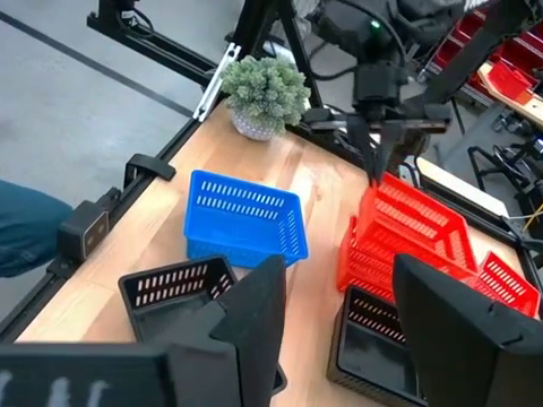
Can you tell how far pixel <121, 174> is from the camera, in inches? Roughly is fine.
~62 in
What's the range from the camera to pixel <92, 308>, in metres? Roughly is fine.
~0.38 m
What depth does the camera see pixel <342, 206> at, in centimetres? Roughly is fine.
~64 cm
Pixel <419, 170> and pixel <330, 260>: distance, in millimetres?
~375 mm
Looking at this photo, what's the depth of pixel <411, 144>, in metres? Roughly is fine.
~0.68 m
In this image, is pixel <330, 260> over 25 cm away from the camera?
yes
